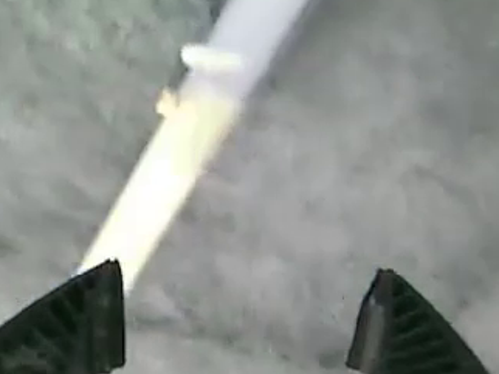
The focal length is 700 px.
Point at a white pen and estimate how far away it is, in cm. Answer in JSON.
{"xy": [271, 6], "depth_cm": 13.7}
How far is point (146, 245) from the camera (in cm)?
16.5
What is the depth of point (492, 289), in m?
0.169
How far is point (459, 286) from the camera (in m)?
0.169
